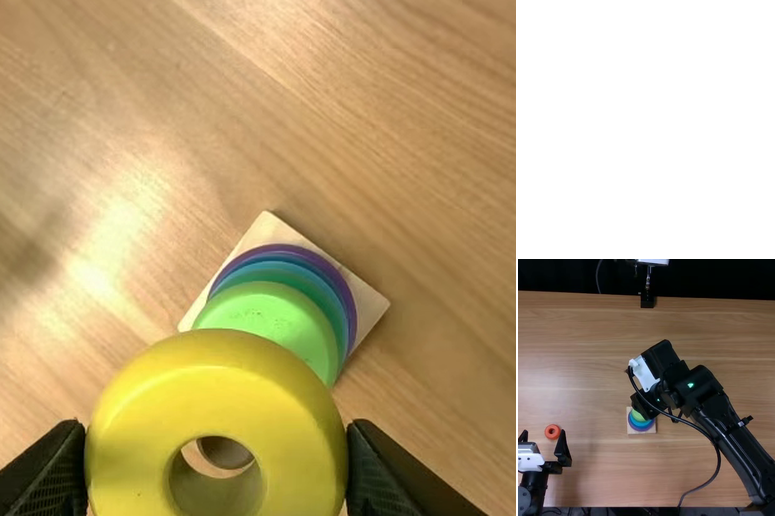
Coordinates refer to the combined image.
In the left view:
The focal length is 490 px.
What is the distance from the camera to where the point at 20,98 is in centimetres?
29.2

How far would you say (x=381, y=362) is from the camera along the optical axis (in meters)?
0.281

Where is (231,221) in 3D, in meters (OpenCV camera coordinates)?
(-0.016, -0.021, 0.285)

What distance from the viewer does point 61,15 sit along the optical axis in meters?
0.288

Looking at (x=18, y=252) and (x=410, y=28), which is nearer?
(x=410, y=28)

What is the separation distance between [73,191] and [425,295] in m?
0.216

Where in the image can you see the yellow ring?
(216, 369)

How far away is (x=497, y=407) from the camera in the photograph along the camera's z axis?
27.7 cm

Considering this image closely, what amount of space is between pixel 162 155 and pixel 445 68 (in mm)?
164

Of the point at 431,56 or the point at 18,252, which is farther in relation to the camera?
the point at 18,252

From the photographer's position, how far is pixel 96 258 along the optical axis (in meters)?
0.292

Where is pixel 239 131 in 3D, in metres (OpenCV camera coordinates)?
(-0.011, -0.073, 0.282)

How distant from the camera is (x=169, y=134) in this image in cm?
28.6

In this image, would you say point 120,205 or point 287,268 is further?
point 120,205

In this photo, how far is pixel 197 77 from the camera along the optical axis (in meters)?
0.283

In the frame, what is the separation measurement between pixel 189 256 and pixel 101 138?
0.090 metres

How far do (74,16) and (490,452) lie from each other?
1.154 ft

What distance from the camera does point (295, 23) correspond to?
0.277 metres
